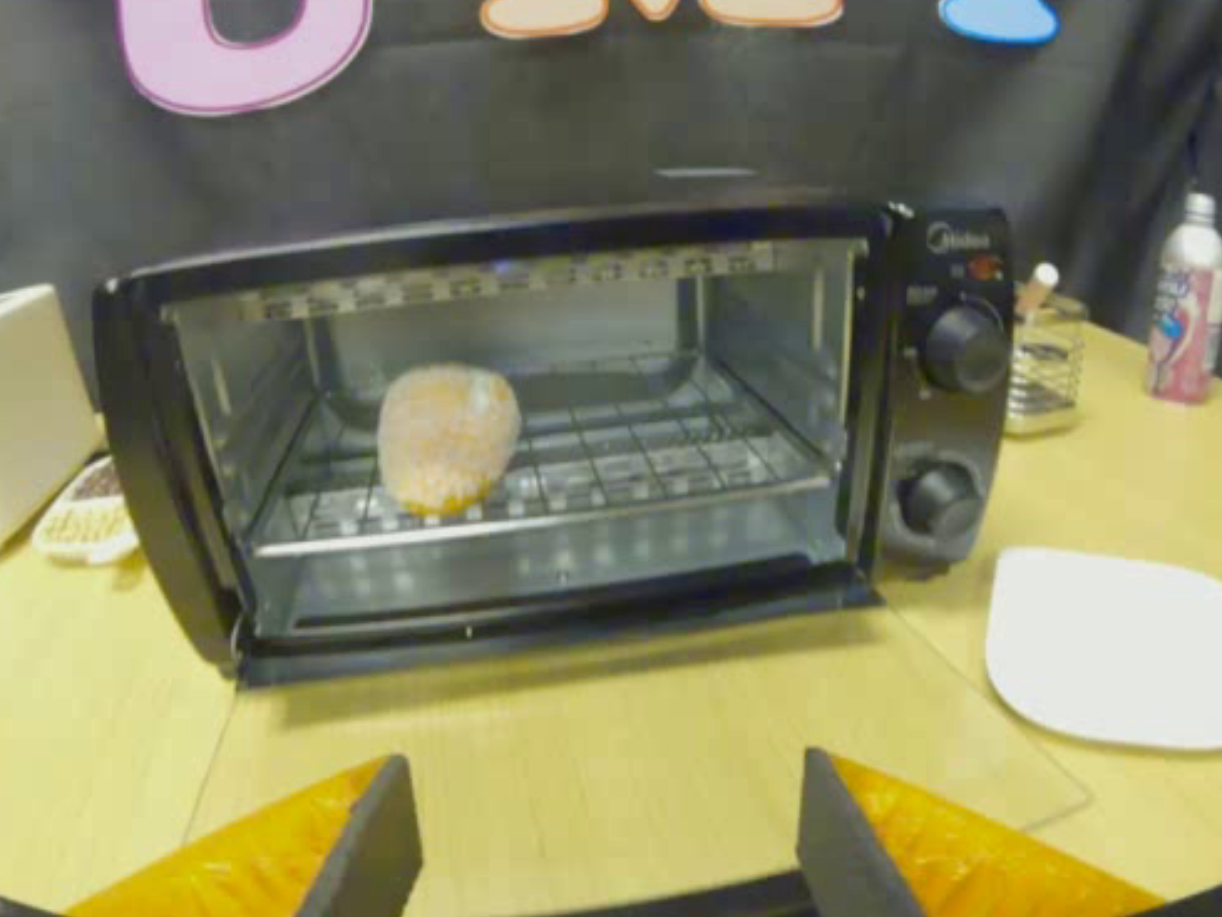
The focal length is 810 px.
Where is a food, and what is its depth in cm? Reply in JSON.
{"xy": [450, 436], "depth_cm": 31.4}
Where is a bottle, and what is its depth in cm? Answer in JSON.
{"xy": [1188, 299], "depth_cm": 53.3}
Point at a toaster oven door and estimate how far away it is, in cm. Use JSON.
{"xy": [634, 759], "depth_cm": 28.6}
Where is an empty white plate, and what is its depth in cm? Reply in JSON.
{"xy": [1133, 649], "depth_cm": 30.2}
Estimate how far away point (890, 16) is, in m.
0.687
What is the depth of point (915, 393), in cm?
30.8
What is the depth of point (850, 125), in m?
0.740
